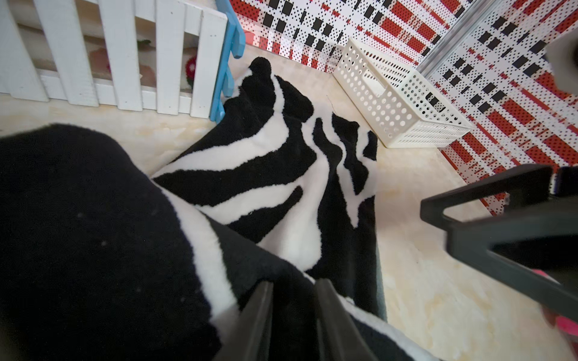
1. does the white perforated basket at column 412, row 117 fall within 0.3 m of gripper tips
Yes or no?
no
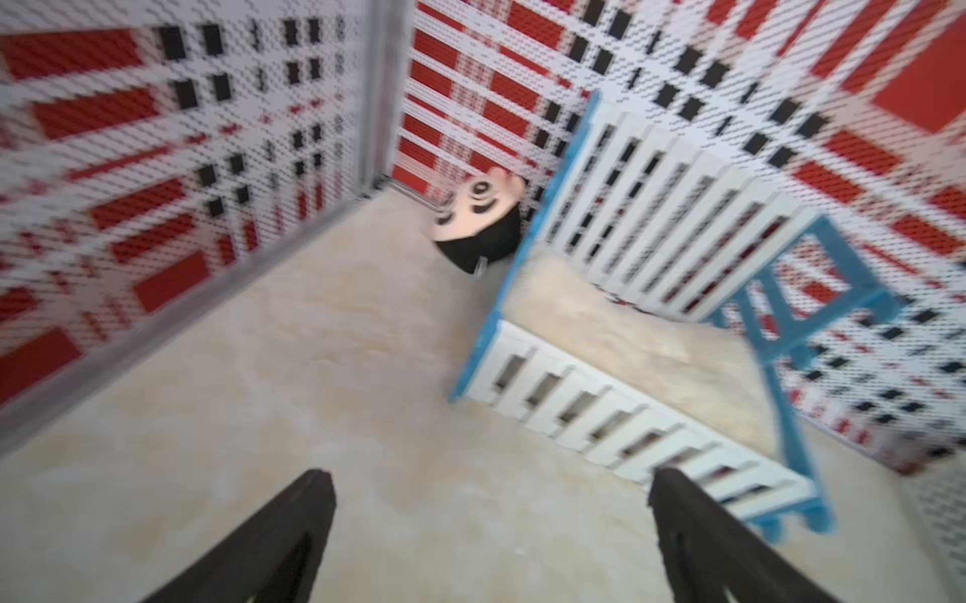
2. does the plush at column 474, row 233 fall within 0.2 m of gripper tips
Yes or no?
no
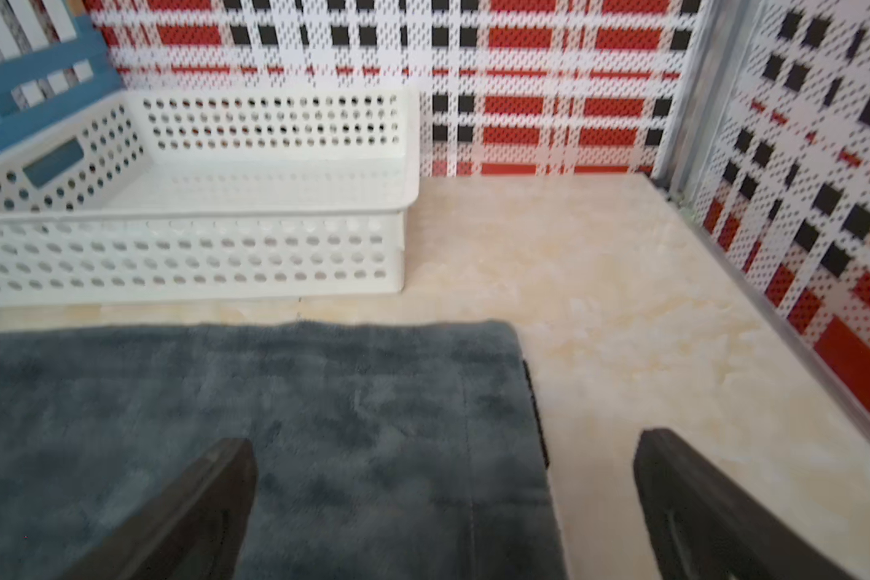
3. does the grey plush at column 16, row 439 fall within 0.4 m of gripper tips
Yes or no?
yes
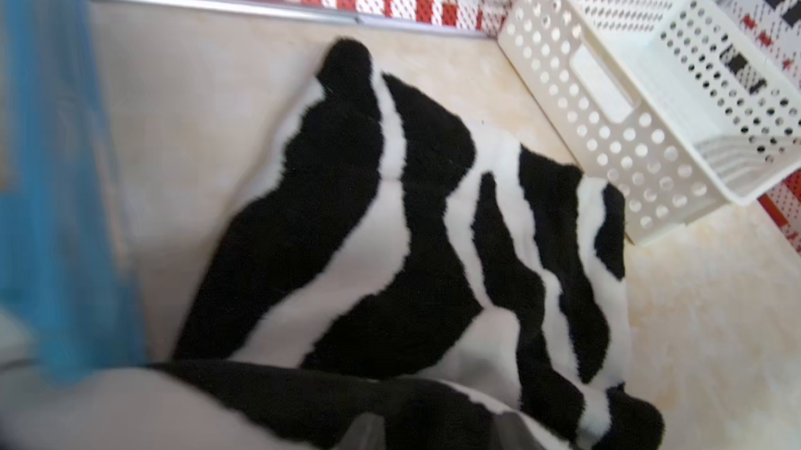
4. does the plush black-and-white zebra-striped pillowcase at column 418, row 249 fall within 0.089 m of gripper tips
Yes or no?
no
